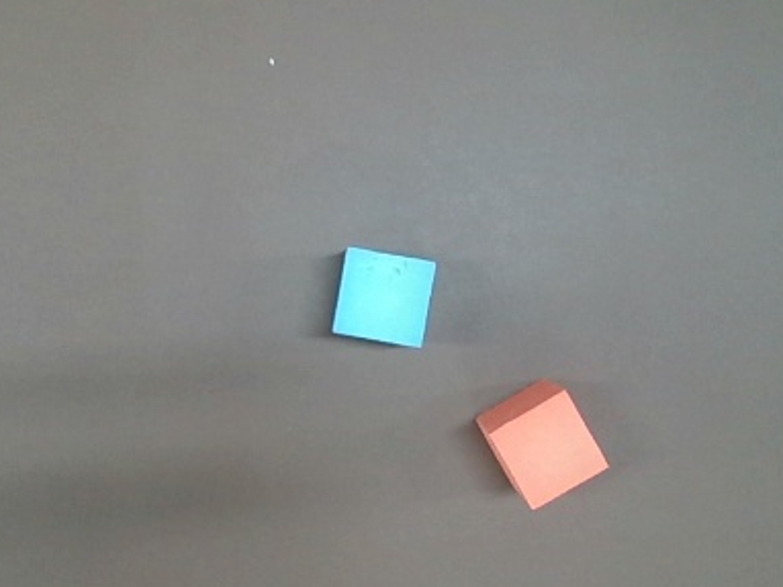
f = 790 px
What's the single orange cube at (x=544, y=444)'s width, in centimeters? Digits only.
6.2
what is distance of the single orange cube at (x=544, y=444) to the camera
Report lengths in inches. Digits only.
21.2
